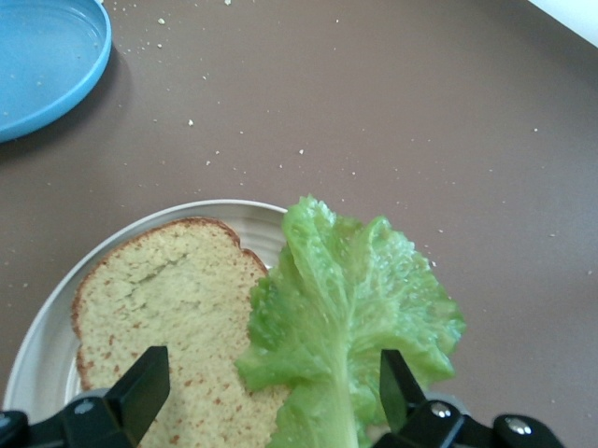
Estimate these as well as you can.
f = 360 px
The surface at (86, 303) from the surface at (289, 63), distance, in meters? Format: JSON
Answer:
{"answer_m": 0.257}
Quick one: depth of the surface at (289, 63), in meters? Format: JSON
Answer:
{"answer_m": 0.331}
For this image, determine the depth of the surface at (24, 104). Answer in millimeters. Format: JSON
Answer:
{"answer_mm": 280}
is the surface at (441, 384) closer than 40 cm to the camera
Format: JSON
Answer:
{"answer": true}
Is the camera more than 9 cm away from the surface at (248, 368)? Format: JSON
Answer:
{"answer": true}
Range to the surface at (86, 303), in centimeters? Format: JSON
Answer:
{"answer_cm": 19.7}
